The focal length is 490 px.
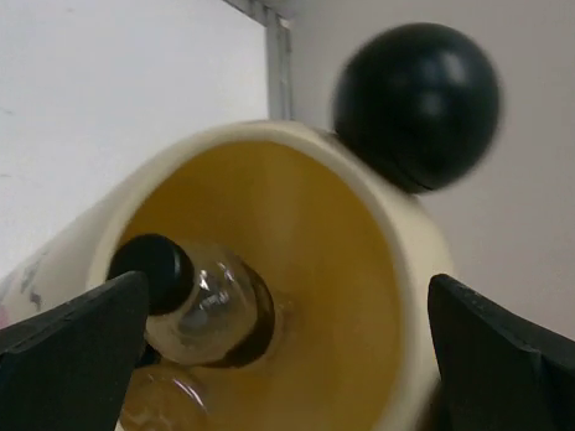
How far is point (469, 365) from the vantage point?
110mm

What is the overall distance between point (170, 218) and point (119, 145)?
0.324 m

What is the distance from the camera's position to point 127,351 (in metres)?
0.134

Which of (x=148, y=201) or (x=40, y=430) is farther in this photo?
(x=148, y=201)

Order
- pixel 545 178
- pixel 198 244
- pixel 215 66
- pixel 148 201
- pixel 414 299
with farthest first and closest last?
pixel 215 66 → pixel 545 178 → pixel 198 244 → pixel 148 201 → pixel 414 299

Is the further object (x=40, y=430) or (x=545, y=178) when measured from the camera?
(x=545, y=178)

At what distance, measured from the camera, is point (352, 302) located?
21.2 cm

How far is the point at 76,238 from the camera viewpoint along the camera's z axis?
221 millimetres

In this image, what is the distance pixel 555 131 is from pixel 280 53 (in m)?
0.471

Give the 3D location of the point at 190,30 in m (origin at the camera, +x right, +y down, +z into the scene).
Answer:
(-0.130, -0.247, 0.655)

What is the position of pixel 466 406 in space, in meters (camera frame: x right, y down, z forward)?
(0.042, 0.045, 0.112)

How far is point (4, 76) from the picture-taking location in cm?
46.1

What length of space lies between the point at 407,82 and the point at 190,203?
11.1 centimetres

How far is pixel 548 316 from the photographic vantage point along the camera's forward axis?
0.395m

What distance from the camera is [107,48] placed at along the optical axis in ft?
1.811

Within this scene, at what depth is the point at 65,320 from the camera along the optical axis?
0.339 feet

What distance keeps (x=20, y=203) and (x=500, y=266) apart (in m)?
0.433

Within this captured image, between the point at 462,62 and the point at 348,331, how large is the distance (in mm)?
120

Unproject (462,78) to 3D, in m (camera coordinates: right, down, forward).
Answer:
(0.067, -0.052, 0.184)

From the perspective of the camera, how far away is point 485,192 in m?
0.471

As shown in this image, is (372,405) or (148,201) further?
(148,201)

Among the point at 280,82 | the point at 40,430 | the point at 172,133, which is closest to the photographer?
the point at 40,430
